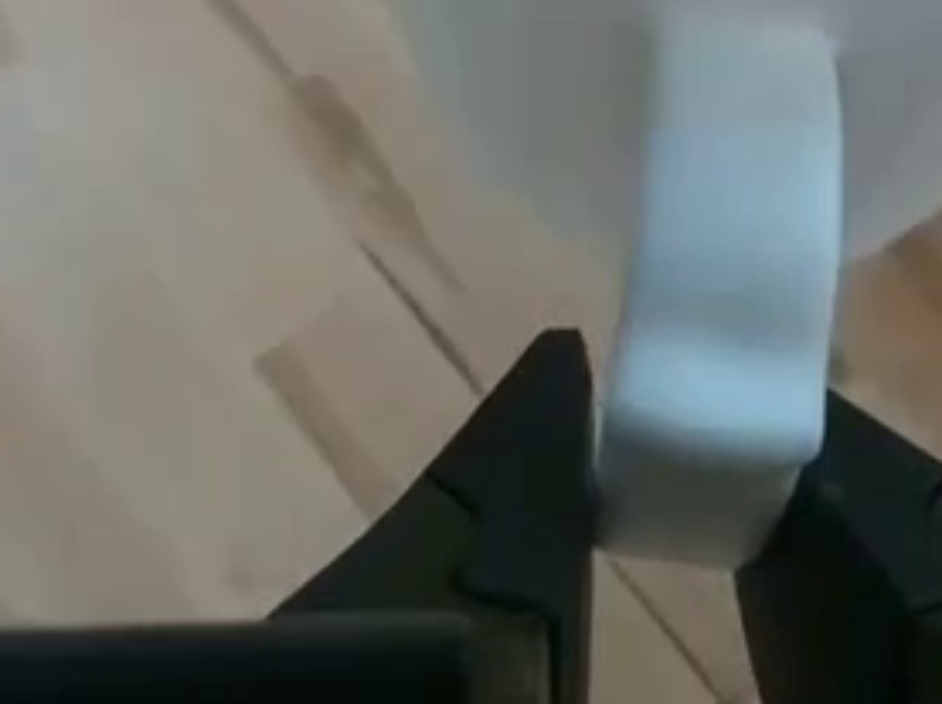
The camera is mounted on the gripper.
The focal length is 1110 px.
(1) From where this photo was taken, how far away is the tiny handle? Roughly is fine.
Solution: Around 74 millimeters.
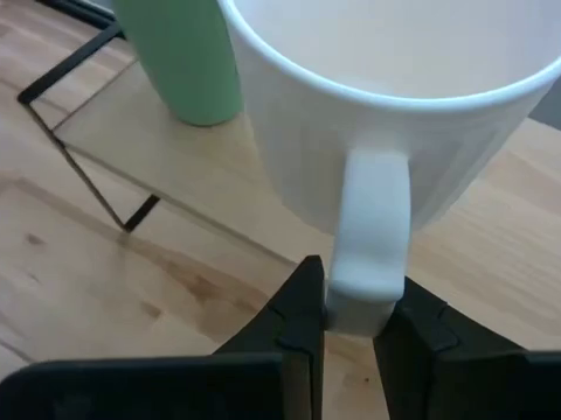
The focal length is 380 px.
(2) From where this photo was taken, how far away is the green tumbler? Roughly is fine.
Solution: Around 195 millimeters.
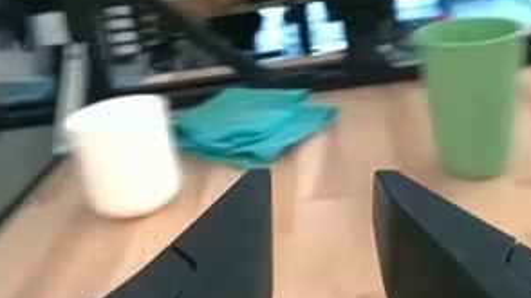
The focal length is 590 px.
(3) From where this photo was taken, how far away is the green tumbler? Roughly is fine.
Solution: Around 452 millimeters.
